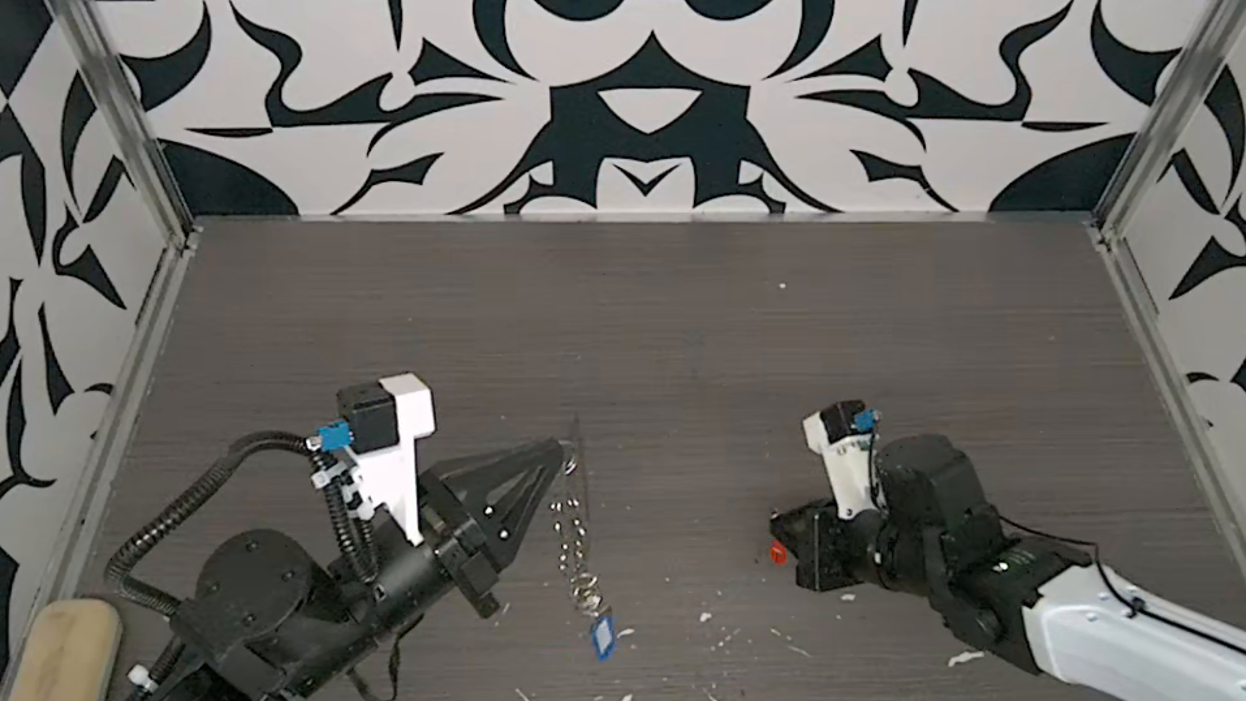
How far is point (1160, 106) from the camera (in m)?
1.135
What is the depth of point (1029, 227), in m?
1.249
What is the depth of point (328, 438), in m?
0.541
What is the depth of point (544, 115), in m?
1.161
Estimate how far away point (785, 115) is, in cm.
116.6
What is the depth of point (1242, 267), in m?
1.033
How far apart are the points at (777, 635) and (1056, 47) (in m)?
0.708
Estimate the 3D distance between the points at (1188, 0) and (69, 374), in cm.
125.0
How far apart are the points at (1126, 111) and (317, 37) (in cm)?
93.6
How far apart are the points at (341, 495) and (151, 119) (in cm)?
79.6
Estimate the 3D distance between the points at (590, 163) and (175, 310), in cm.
53.2
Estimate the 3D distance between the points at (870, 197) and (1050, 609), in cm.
73.8
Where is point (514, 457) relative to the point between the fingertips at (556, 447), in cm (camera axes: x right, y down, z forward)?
-2.4, 0.4, -2.2
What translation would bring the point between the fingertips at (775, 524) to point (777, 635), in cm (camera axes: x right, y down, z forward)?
0.6, 10.5, 2.1
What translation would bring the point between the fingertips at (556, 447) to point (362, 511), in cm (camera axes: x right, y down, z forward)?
-10.6, 2.7, -7.0
